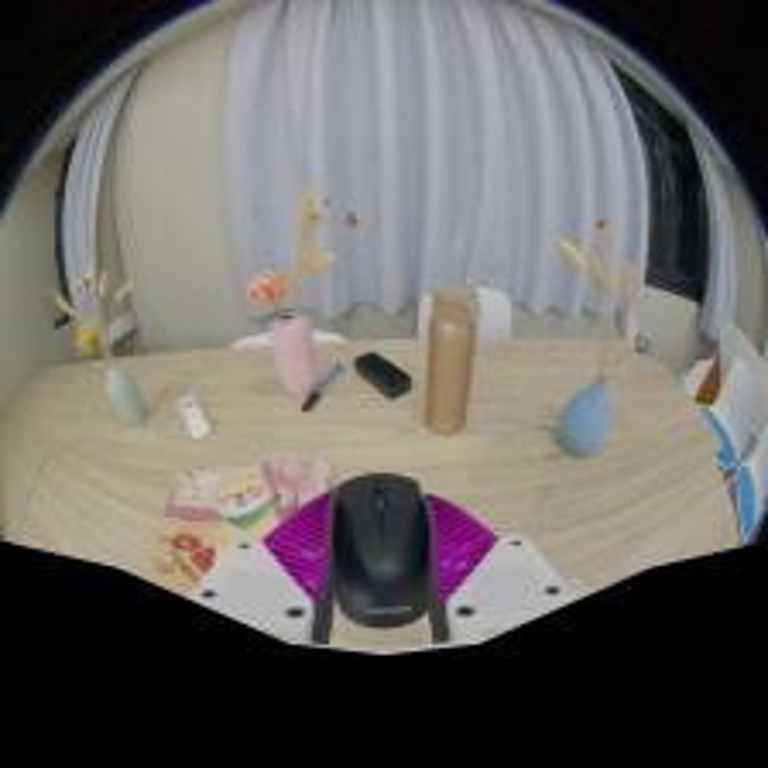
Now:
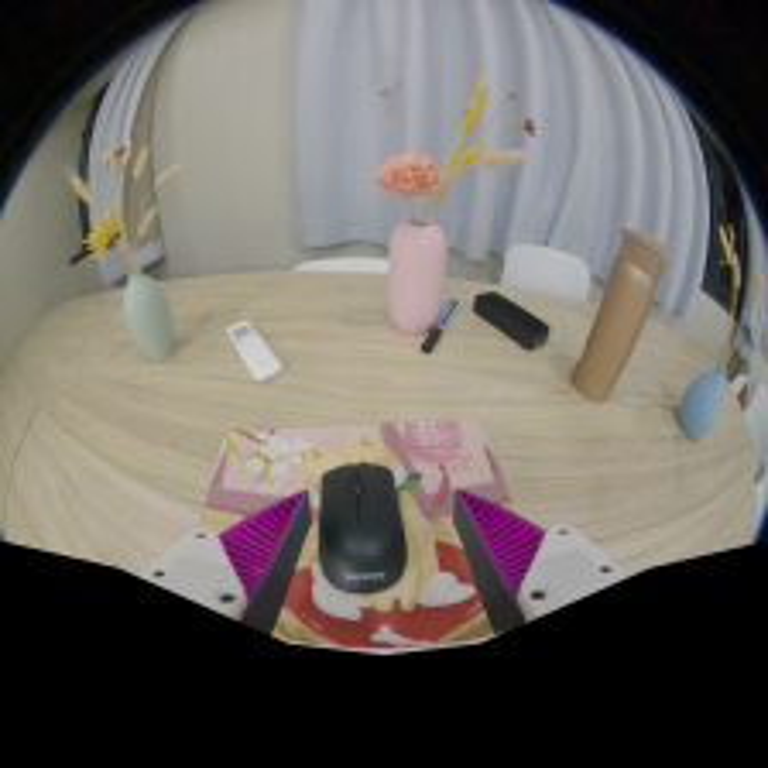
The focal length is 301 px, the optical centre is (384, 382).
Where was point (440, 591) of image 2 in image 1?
hidden
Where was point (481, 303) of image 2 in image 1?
[360, 364]
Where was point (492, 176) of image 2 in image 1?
[395, 234]
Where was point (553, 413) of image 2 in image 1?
[396, 448]
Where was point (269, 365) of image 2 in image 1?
[203, 427]
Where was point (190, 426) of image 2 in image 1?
[156, 470]
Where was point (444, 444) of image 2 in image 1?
[300, 475]
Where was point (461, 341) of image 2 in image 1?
[336, 398]
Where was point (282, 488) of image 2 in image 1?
[204, 503]
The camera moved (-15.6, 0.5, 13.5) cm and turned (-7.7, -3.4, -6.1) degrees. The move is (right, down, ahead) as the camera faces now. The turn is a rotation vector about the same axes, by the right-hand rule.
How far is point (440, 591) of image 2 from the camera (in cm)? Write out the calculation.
Match in image 1: hidden, so can't triangulate
Depth: about 17.0 cm
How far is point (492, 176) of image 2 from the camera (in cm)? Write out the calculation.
Match in image 1: (395, 234)
Lens distortion: too large to triangulate
Depth: about 62.5 cm
